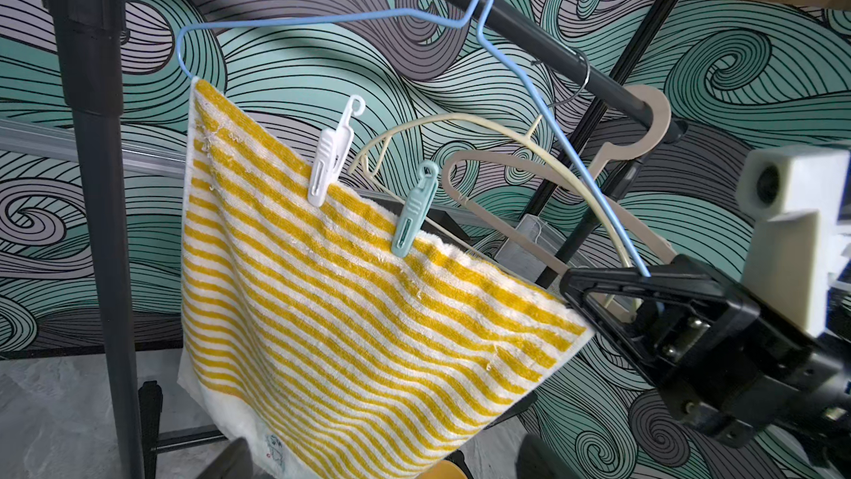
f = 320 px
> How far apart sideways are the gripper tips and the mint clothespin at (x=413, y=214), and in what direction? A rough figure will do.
2 cm to the right
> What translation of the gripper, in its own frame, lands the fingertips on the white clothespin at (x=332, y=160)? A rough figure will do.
4 cm to the left / 5 cm up / 17 cm forward
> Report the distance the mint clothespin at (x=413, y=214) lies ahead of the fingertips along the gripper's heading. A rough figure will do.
approx. 15 cm
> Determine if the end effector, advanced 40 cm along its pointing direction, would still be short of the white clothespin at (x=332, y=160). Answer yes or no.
no
